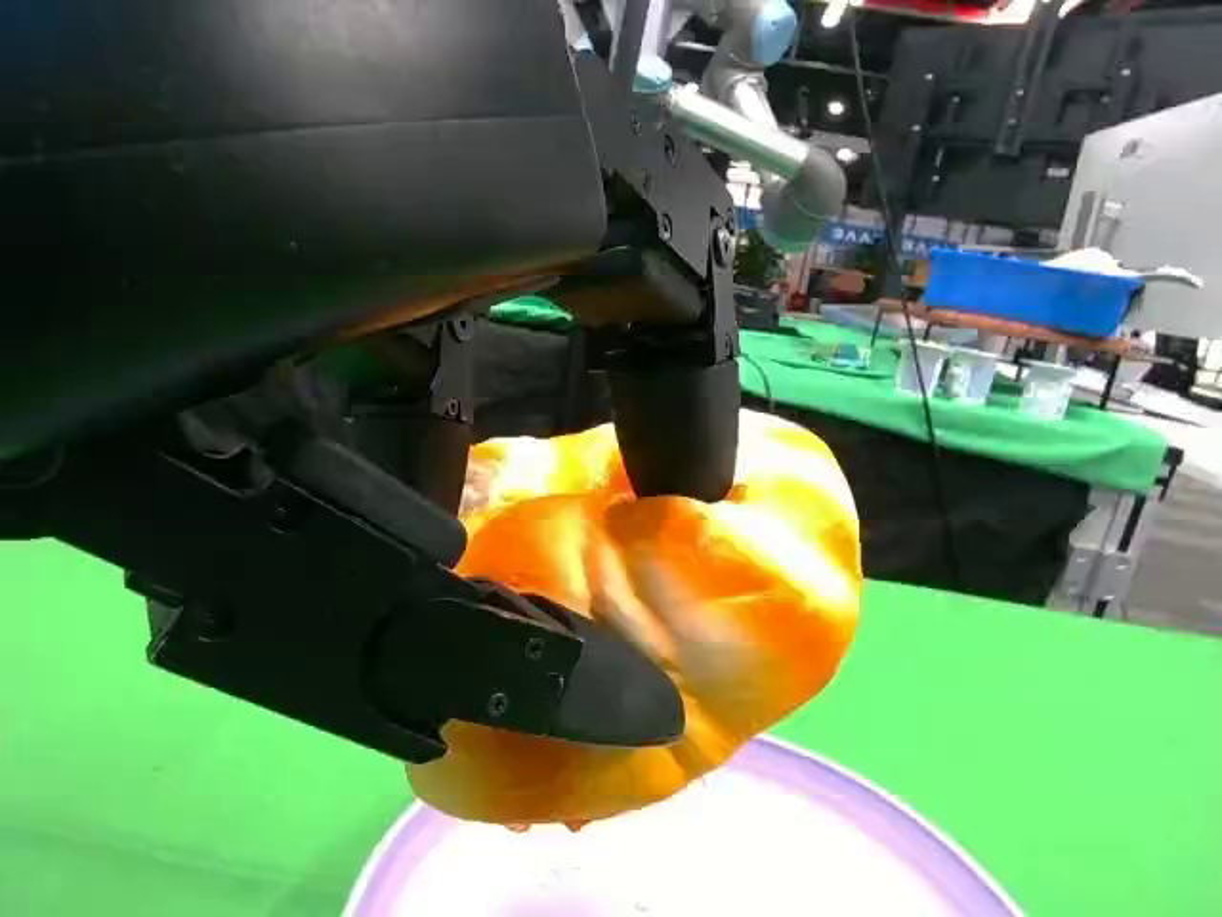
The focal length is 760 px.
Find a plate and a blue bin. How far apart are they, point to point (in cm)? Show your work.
Plate: pixel (764, 862), depth ≈ 25.8 cm
Blue bin: pixel (1022, 291), depth ≈ 88.7 cm
Offset in the image plane ≈ 54.7 cm
Depth offset = 88.7 - 25.8 = 62.9 cm
Distance = √(offset in the image plane² + depth offset²) = √(54.7² + 62.9²) = 83.4 cm
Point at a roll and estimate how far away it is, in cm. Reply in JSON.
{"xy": [745, 595], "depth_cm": 13.9}
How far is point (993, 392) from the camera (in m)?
0.898
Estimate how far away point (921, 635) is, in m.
0.462
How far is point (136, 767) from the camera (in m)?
0.267
